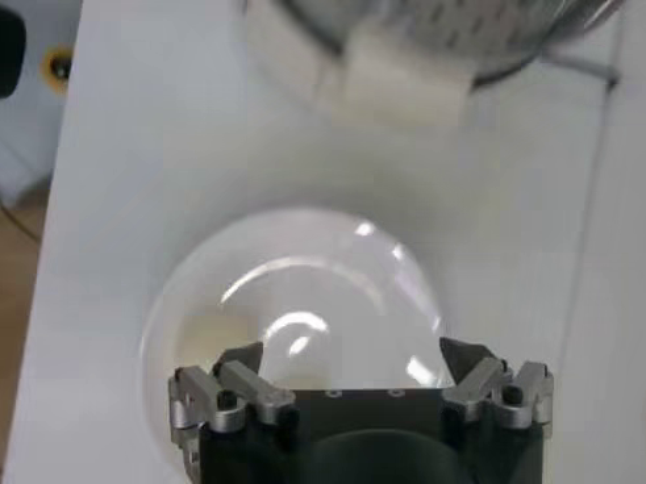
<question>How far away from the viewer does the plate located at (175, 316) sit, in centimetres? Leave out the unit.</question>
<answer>41.9</answer>
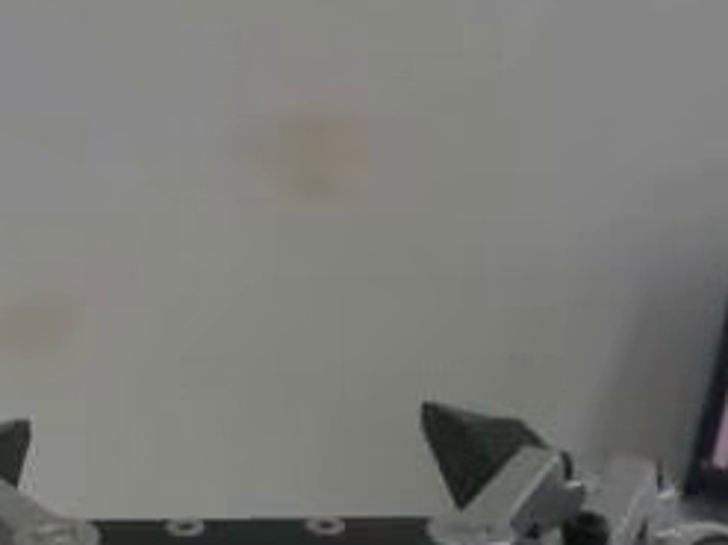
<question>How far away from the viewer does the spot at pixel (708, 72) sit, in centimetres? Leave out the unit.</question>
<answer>83.7</answer>
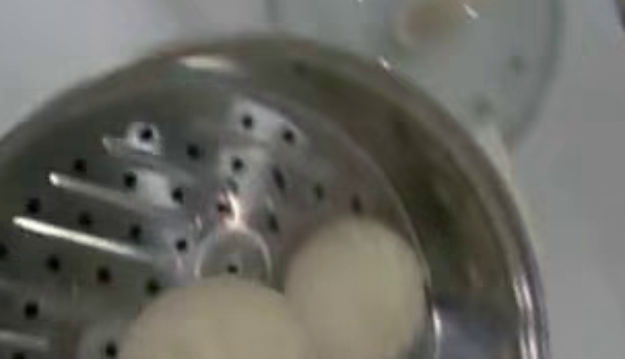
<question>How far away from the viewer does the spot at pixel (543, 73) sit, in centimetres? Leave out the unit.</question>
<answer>66.3</answer>
